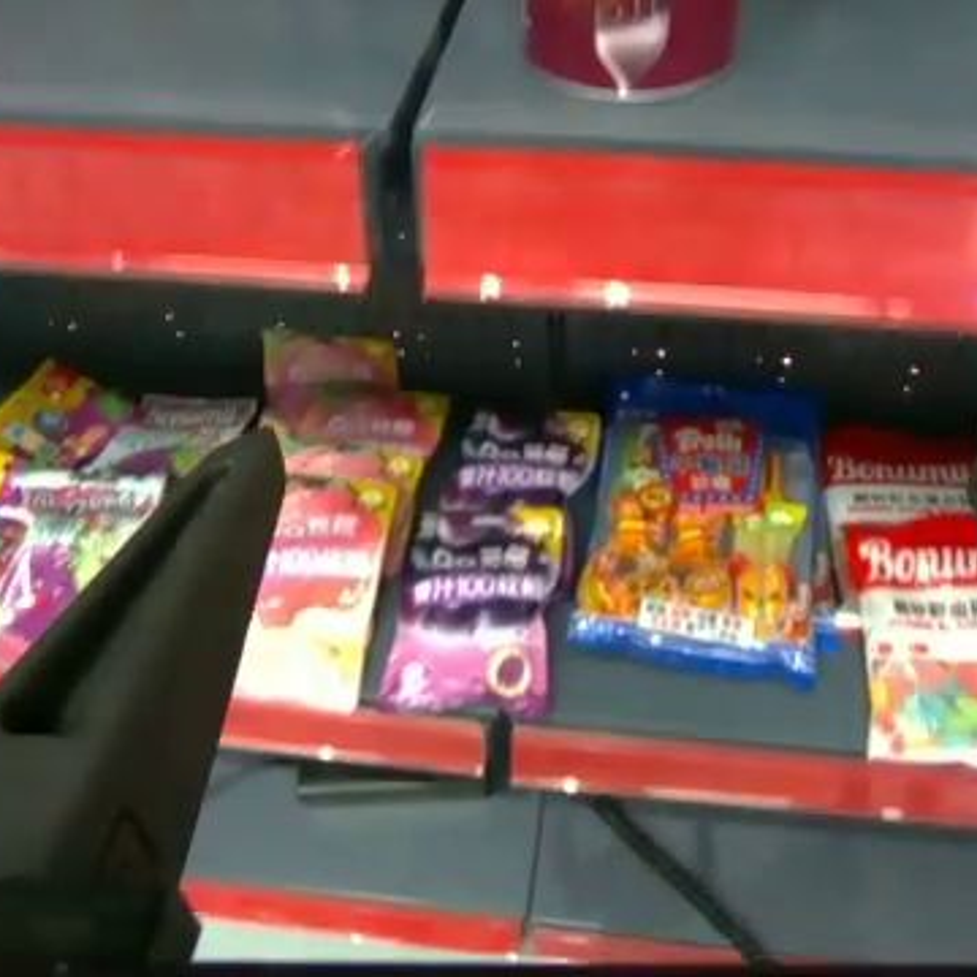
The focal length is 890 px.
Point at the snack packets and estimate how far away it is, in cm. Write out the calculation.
Pixel: (690, 530)
Endpoints: (595, 507), (826, 544)
Size in the image = sqrt((826 - 595)**2 + (544 - 507)**2) = 234 px
Actual size ~ 16.0 cm
Distance = focal length * actual size / size in the image = 890 * 16.0 / 234 = 60.9 cm
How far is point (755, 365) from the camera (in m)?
0.678
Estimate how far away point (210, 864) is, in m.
0.853
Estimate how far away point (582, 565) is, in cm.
61.2
